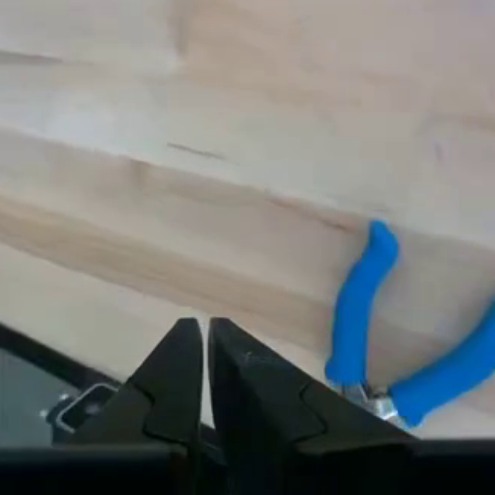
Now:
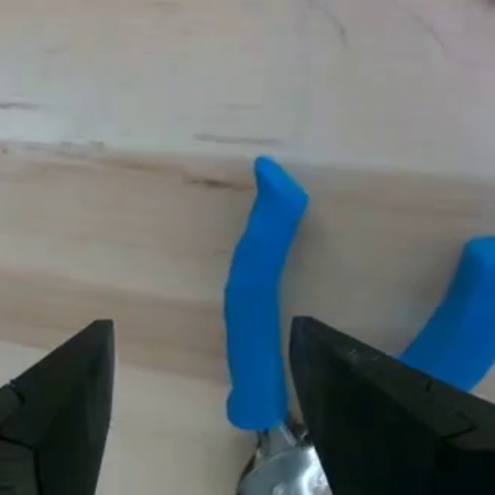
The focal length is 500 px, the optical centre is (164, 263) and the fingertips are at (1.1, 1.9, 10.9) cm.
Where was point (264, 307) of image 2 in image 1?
[360, 311]
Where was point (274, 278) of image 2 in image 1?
[370, 297]
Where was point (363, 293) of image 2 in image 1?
[425, 312]
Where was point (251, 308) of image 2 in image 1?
[353, 314]
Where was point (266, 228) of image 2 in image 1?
[370, 266]
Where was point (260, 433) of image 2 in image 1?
[344, 387]
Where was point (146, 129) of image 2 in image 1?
[299, 186]
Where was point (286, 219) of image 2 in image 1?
[384, 262]
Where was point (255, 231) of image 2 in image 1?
[363, 267]
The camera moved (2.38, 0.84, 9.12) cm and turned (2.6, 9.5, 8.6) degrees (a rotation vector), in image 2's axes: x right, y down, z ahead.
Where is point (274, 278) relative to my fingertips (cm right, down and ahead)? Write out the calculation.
Same point in image 1: (370, 297)
Lens distortion: small, but there's too little parallax to triangulate reliably
Depth ≈ 13.3 cm
Right of the camera = (x − centre x) × depth ÷ focal length = (274 − 164) × 13.3 ÷ 500 = 2.9 cm
Down from the camera = (y − centre y) × depth ÷ focal length = (278 − 263) × 13.3 ÷ 500 = 0.4 cm
Offset = (right, down, depth) − fingertips = (2.9, 0.4, 13.3) − (1.1, 1.9, 10.9) = (1.8, -1.5, 2.4) cm
Between the fingers? no
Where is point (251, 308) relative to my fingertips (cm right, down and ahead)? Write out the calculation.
Same point in image 1: (353, 314)
Lens distortion: small, but there's too little parallax to triangulate reliably
Depth ≈ 13.6 cm
Right of the camera = (x − centre x) × depth ÷ focal length = (251 − 164) × 13.6 ÷ 500 = 2.4 cm
Down from the camera = (y − centre y) × depth ÷ focal length = (308 − 263) × 13.6 ÷ 500 = 1.2 cm
Offset = (right, down, depth) − fingertips = (2.4, 1.2, 13.6) − (1.1, 1.9, 10.9) = (1.3, -0.7, 2.7) cm
Between the fingers? no
